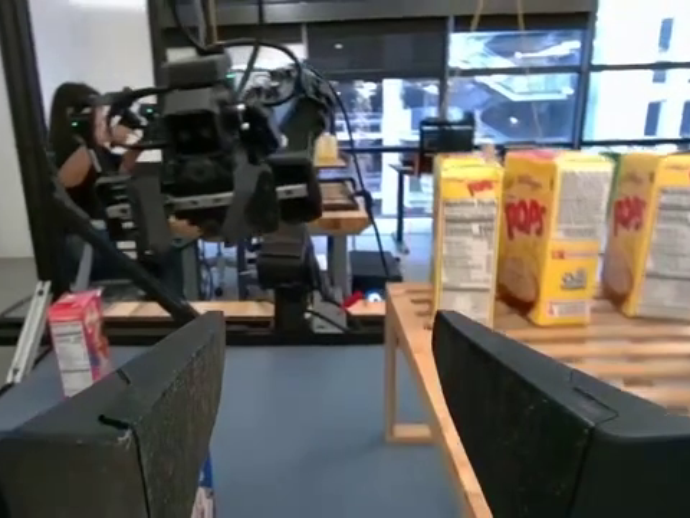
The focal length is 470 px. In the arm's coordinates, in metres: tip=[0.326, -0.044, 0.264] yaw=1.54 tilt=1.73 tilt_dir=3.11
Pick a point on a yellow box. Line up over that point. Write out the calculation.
Yellow box: pixel (670, 184)
Going straight down, the gripper lands: below the picture
Gap right in the picture ~ 0.255 m
Gap up in the picture ~ 0.227 m
Picture right, in the arm's axes = (cos(yaw), sin(yaw)) = (cos(1.54), sin(1.54)) = (0.031, 1.000)
Picture up, in the arm's axes = (-sin(yaw), cos(yaw)) = (-1.000, 0.031)
Move = gap right * picture right + gap up * picture up = 0.255 * (0.031, 1.000) + 0.227 * (-1.000, 0.031) = (-0.219, 0.262) m
New position = tip + move = (0.326, -0.044) + (-0.219, 0.262) = (0.107, 0.218) m
Length of the move = sqrt((-0.219)**2 + 0.262**2) = 0.341 m
Lined up before moving (within 0.02 m)? 0.341 >= 0.02, so no
